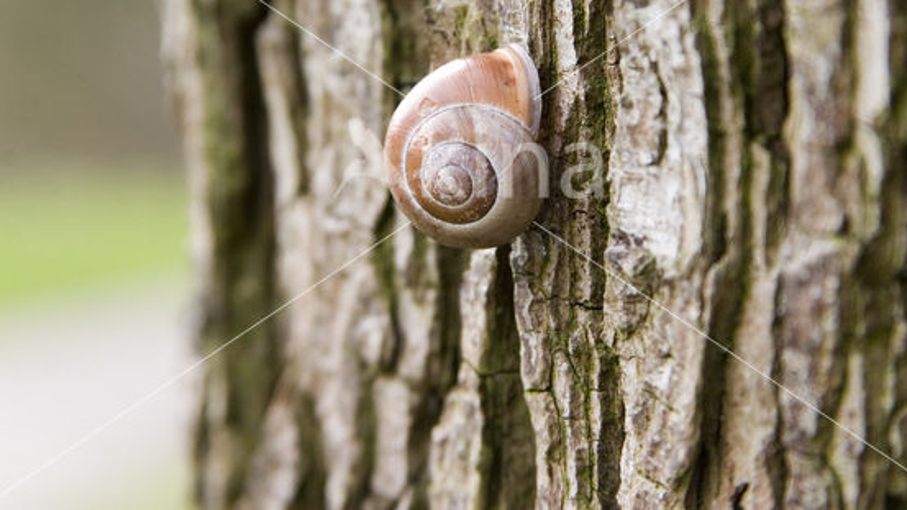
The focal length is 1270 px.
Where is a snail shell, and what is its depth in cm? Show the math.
Location: (469, 150)
Endpoints: (450, 245), (489, 53)
Apparent span = sqrt((489 - 450)^2 + (245 - 53)^2) = 196 px
Real span: about 2.2 cm
Distance from the camera = focal length * real span / apparent span = 1270 * 2.2 / 196 = 14.3 cm
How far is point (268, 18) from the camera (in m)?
0.18
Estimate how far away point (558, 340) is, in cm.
14.7
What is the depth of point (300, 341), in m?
0.19
